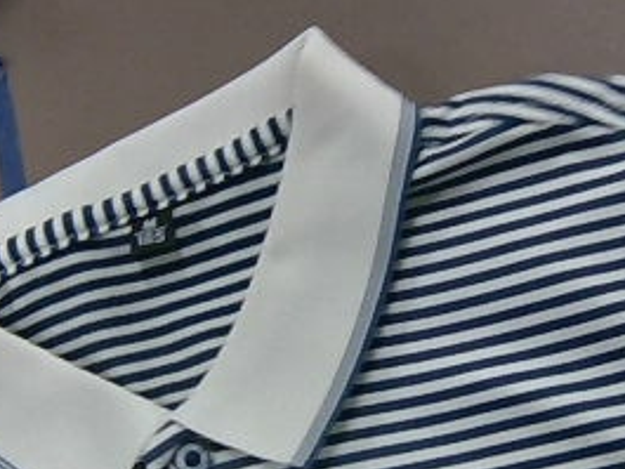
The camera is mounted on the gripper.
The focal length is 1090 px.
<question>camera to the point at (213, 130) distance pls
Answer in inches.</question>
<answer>13.9 inches</answer>
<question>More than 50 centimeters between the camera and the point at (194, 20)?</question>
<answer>No</answer>
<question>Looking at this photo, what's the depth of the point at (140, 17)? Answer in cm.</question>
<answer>38.4 centimeters</answer>
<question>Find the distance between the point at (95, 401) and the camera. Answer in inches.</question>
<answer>13.5 inches</answer>
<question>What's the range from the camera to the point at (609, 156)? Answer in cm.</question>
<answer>30.1 centimeters</answer>
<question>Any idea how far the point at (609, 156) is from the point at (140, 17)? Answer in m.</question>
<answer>0.170 meters</answer>
